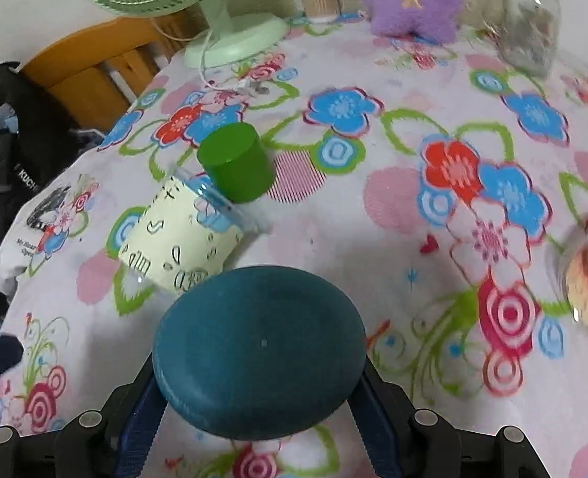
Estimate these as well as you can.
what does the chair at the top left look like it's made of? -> it looks like it's made of wood.
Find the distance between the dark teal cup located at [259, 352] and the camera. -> About 8.6 cm
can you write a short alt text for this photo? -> a gripper holds a dark teal cup over a table with a colorful floral tablecloth.
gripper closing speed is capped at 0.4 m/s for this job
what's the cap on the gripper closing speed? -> the gripper closing speed is capped at 0.4 m/s.
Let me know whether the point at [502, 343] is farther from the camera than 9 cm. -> Yes
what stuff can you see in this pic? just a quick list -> dark teal cup, cream patterned cup, green cylinder, pale green base with a cord, purple object, clear jar, chair, floral tablecloth
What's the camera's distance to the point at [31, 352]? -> About 22.6 cm
